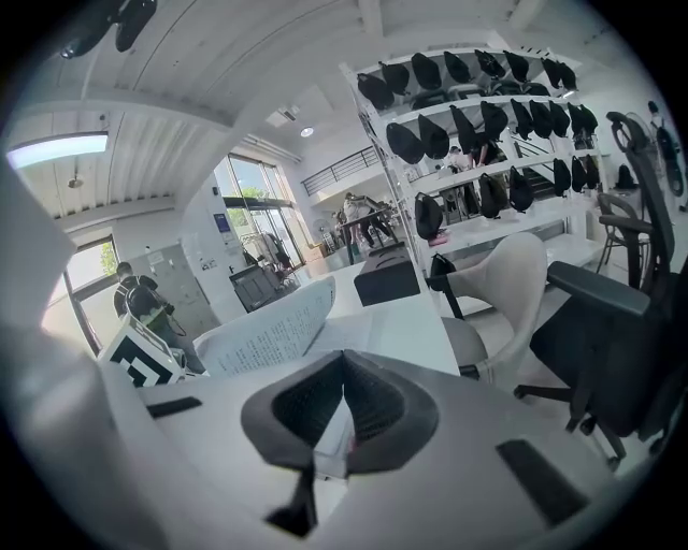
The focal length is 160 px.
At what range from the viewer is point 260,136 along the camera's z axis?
158.25 inches

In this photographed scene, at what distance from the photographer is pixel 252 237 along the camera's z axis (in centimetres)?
367.6

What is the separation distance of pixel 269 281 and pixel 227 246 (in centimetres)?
114.8

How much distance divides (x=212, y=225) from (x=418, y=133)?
3638 mm

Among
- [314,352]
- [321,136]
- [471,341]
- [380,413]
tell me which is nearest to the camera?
[380,413]

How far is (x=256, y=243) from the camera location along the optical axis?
370.5 centimetres

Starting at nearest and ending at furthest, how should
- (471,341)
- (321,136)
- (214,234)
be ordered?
(471,341) < (214,234) < (321,136)

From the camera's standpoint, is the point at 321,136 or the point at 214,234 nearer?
the point at 214,234

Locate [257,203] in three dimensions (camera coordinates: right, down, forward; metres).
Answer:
(-2.510, -2.037, 4.256)

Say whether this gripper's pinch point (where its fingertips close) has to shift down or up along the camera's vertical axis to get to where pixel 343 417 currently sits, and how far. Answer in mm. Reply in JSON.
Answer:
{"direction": "down", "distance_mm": 110}

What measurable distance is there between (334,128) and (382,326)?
6.911 m

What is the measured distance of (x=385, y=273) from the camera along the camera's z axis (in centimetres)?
34.7

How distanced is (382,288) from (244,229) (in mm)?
4354

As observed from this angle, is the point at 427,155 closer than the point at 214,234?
Yes

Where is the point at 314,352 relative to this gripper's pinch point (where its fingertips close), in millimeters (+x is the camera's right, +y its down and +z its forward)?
(-45, 93, 169)

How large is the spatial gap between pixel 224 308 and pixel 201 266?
0.816 m

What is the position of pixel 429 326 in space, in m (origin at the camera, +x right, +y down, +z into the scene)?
(0.138, 0.085, 0.235)

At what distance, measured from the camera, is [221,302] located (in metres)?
2.375

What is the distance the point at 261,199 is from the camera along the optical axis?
4.462m

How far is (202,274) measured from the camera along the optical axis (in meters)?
2.225

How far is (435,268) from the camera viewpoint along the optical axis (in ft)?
2.709

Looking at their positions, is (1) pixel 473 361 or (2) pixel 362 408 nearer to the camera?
(2) pixel 362 408

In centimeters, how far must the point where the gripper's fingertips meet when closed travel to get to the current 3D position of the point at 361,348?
16.1

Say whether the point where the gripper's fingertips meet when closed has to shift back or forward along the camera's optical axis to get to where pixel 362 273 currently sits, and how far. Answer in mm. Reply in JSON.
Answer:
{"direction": "forward", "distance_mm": 269}

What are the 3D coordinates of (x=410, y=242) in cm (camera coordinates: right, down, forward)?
(60.2, -27.4, 138.3)

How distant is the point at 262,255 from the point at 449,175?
3.947 metres

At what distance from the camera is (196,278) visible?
2091 millimetres
